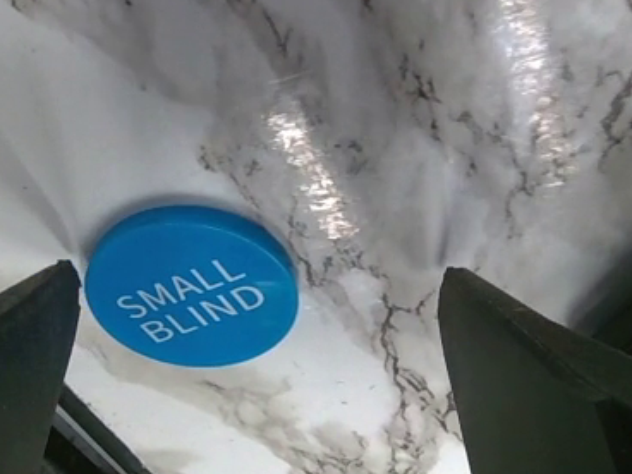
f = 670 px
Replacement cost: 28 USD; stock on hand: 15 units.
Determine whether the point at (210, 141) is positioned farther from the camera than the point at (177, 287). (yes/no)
No

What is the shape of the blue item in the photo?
The blue item is a round, flat disc that appears oval from this angle.

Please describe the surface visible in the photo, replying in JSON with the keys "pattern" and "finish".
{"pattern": "white and grey marble with dark veins", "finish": "glossy"}

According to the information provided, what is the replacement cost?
The replacement cost is 28 USD.

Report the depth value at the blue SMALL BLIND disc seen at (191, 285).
Around 6.0 inches

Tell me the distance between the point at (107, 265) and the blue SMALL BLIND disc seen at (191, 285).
Around 0.8 inches

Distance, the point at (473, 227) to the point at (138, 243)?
Around 2.9 inches

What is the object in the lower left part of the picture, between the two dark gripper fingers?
A blue small blind button

